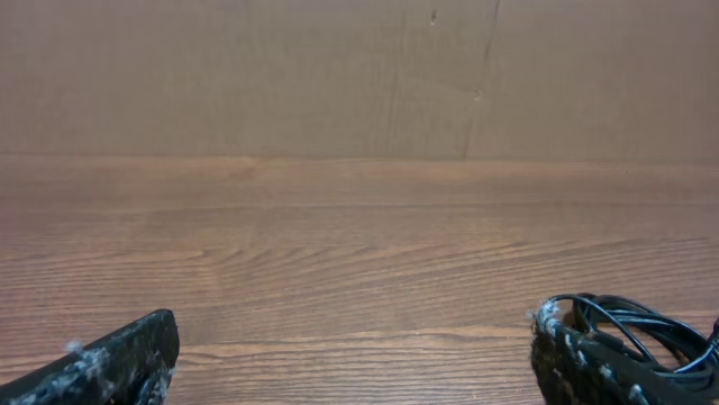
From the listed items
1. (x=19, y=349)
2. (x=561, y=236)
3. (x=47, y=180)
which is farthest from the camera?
(x=47, y=180)

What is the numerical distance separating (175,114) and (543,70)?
0.595 m

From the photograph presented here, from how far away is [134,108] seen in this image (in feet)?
1.768

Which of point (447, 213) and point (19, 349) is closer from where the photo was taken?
point (19, 349)

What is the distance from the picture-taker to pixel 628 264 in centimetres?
41.3

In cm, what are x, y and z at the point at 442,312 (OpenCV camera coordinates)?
(7.4, 9.8, 33.1)

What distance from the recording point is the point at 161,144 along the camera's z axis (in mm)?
571

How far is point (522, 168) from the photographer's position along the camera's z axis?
64.0cm

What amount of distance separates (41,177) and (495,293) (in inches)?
23.58

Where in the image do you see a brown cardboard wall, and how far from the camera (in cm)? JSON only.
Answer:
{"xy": [360, 79], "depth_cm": 56.8}

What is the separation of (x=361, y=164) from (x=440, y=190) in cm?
14.0

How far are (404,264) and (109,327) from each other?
0.269 meters

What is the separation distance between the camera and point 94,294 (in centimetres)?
32.0

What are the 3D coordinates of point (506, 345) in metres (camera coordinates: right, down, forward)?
(0.121, 0.119, 0.303)

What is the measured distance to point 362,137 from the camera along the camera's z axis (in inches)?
24.21

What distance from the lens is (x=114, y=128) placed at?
0.549m

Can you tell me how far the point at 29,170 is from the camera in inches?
19.97

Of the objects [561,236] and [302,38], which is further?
[302,38]

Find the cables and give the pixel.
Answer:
[640, 321]
